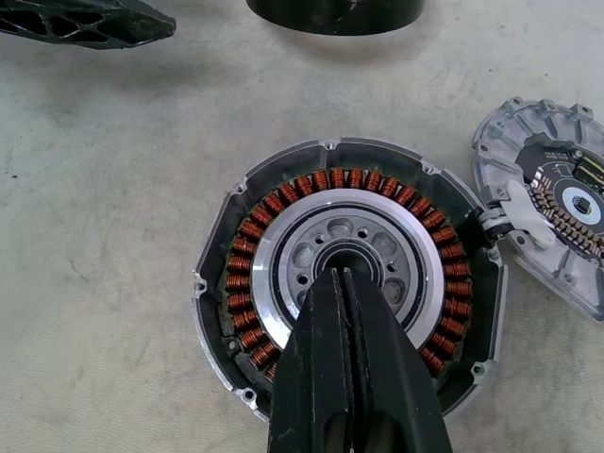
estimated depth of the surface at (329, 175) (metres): 0.12
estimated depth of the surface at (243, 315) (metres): 0.11
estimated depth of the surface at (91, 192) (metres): 0.15
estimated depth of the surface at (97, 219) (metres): 0.14
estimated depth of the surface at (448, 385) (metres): 0.10
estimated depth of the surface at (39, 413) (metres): 0.11
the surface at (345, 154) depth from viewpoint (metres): 0.13
